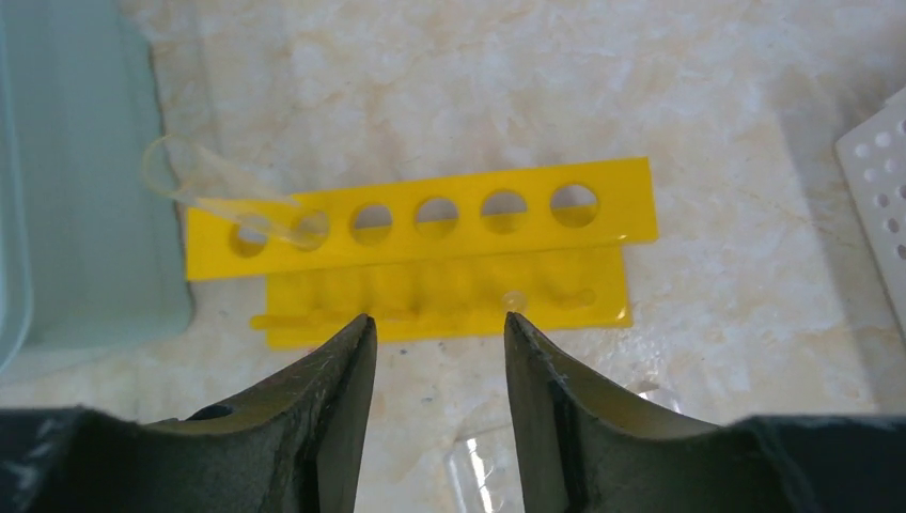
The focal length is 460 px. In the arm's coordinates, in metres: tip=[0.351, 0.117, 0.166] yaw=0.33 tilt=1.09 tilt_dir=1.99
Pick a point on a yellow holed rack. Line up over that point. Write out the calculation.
Yellow holed rack: pixel (435, 275)
Where the gripper would land: (484, 341)
Offset right in the picture: about -0.029 m
Offset up in the picture: about 0.041 m
Picture right, in the arm's axes = (cos(yaw), sin(yaw)) = (cos(0.33), sin(0.33)) = (0.946, 0.324)
Picture up, in the arm's axes = (-sin(yaw), cos(yaw)) = (-0.324, 0.946)
Move = offset right * picture right + offset up * picture up = -0.029 * (0.946, 0.324) + 0.041 * (-0.324, 0.946) = (-0.041, 0.029) m
New position = tip + move = (0.351, 0.117) + (-0.041, 0.029) = (0.310, 0.146) m
Distance to move = sqrt((-0.041)^2 + 0.029^2) = 0.050 m
Already lined up (within 0.02 m)? 0.050 >= 0.02, so no
